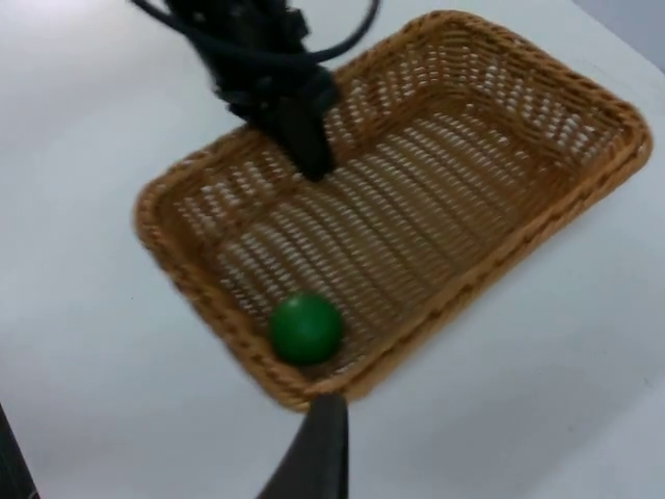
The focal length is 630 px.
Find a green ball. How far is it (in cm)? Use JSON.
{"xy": [306, 327], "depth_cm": 44.8}
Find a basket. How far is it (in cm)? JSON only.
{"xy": [581, 186], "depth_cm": 43.0}
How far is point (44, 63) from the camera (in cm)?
65.5
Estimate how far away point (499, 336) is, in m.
0.51
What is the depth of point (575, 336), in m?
0.51
